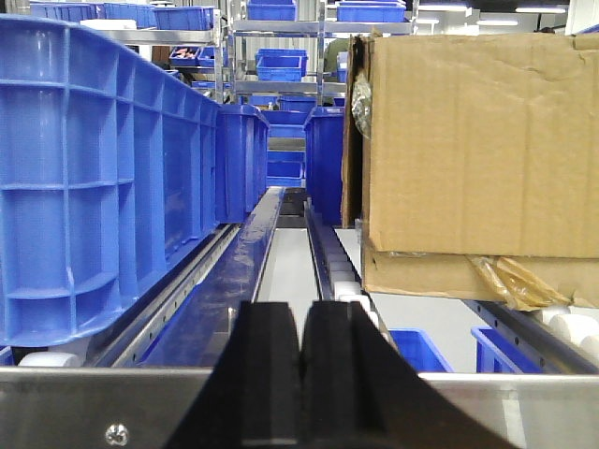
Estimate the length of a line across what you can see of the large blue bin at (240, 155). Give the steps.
Actual span ≈ 16.2 cm
Endpoints: (238, 221), (243, 105)
Apparent span = √((243 - 238)² + (221 - 105)²) = 116 px
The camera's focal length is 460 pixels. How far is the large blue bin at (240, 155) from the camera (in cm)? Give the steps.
Depth = focal length × actual span / apparent span = 460 × 16.2 / 116 = 64.2 cm
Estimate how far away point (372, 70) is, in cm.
31.8
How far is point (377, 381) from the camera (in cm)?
8.0
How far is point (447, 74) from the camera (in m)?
0.314
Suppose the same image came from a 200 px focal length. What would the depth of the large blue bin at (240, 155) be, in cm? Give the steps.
Depth = focal length × actual span / apparent span = 200 × 16.2 / 116 = 27.9 cm
